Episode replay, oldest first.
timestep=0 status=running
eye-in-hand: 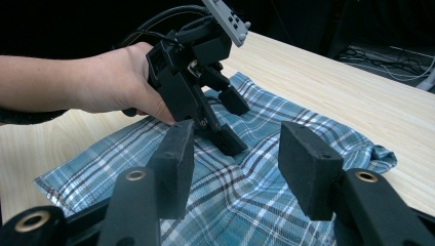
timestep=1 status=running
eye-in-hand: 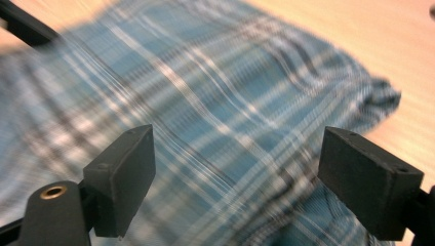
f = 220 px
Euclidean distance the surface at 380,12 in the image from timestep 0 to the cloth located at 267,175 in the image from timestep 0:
7.3ft.
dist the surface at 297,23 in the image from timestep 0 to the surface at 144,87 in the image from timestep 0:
5.8ft.
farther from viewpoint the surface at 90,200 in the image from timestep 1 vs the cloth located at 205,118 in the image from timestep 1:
The cloth located at 205,118 in the image from timestep 1.
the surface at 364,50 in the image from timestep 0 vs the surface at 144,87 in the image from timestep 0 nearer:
The surface at 144,87 in the image from timestep 0.
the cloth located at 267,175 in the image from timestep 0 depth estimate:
0.8ft.
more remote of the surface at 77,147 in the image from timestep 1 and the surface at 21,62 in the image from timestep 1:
The surface at 21,62 in the image from timestep 1.
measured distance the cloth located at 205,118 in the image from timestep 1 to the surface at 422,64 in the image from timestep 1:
0.7ft.
